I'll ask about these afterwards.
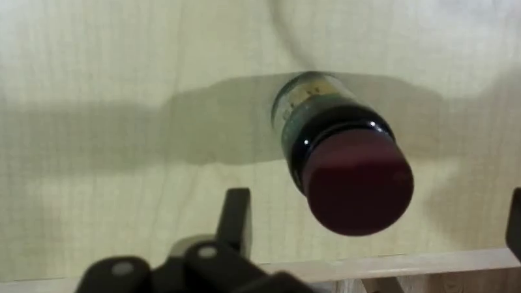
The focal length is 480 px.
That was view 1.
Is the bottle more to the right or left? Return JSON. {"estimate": "right"}
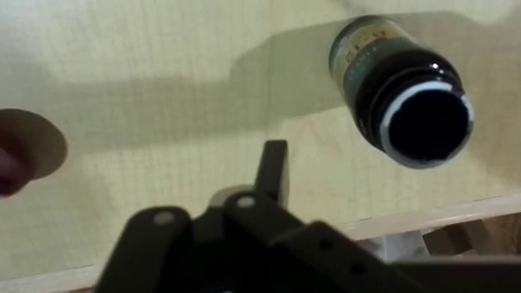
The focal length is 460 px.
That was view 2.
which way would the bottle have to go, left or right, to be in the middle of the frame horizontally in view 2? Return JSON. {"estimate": "left"}
